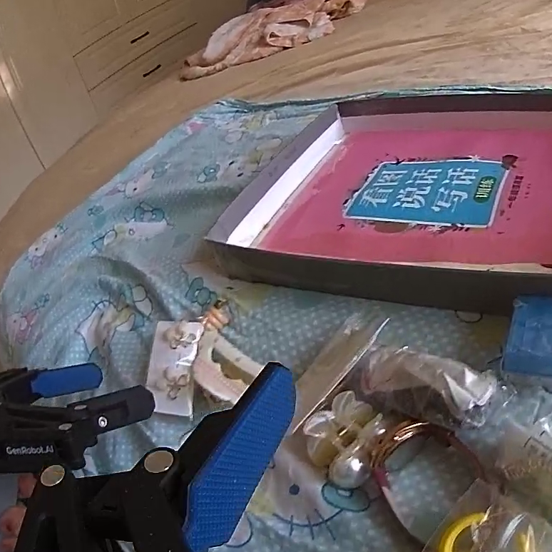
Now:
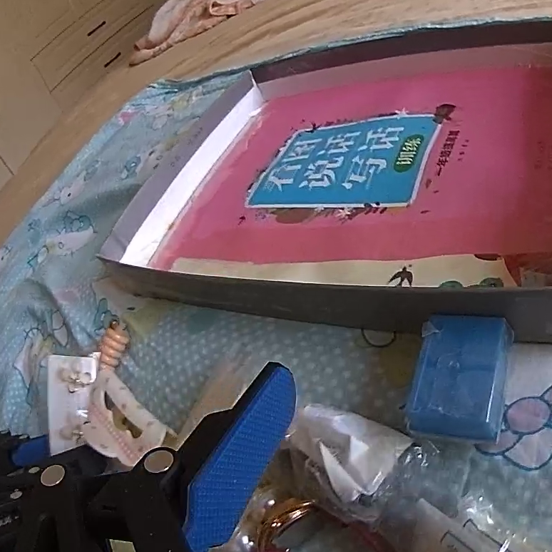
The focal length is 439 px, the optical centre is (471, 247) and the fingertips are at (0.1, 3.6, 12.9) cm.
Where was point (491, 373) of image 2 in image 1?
out of view
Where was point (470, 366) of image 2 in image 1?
[548, 326]
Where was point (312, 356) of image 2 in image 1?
[415, 327]
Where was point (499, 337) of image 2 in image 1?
out of view
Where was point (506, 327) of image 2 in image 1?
out of view
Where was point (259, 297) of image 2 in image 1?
[368, 283]
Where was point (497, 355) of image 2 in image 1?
out of view
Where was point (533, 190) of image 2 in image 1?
out of view
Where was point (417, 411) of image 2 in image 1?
[513, 352]
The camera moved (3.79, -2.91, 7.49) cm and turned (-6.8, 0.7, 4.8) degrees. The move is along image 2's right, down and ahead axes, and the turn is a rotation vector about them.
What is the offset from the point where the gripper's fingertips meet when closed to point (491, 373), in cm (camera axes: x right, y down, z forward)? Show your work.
Same point in image 1: out of view, so can't triangulate
Estimated depth ≈ 14.0 cm
Right of the camera = (x − centre x) × depth / focal length = (491 − 471) × 14.0 / 439 = 0.6 cm
Down from the camera = (y − centre y) × depth / focal length = (373 − 247) × 14.0 / 439 = 4.0 cm
Offset = (right, down, depth) − fingertips = (0.6, 4.0, 14.0) − (0.1, 3.6, 12.9) = (0.5, 0.4, 1.1) cm
Between the fingers? maybe
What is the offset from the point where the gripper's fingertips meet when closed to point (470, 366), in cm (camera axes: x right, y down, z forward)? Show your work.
Same point in image 1: (548, 326)
Lens distortion: small
Without the rotation = (548, 326) rotated by (6.8, -0.7, -4.8) degrees = (546, 267)
Parallax in y = 267 − 366 = -99 px
Pixels from centre = 267 − 247 = 20 px
Depth = (focal length × move down − pixels from centre × move ahead) / parallax = (439 × (-2.91) − 20 × 7.49) / (-99) = (-1277.49 − 149.8) / (-99) = -1427.29 / (-99) = 14.4 cm
Right of the camera = (x − centre x) × depth / focal length = (470 − 471) × 14.4 / 439 = 0.0 cm
Down from the camera = (y − centre y) × depth / focal length = (366 − 247) × 14.4 / 439 = 3.9 cm
Offset = (right, down, depth) − fingertips = (0.0, 3.9, 14.4) − (0.1, 3.6, 12.9) = (-0.1, 0.3, 1.5) cm
Between the fingers? maybe
